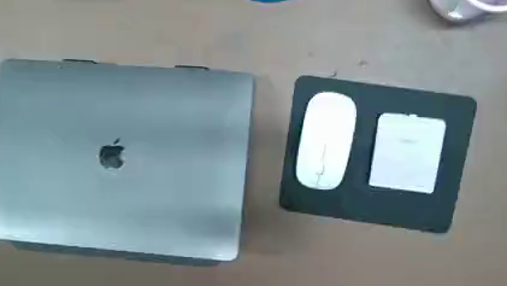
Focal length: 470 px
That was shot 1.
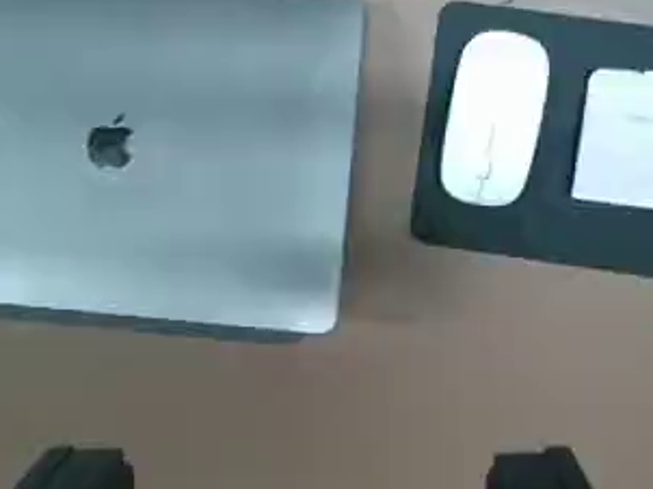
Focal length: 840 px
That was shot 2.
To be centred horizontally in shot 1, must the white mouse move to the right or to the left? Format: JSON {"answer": "left"}
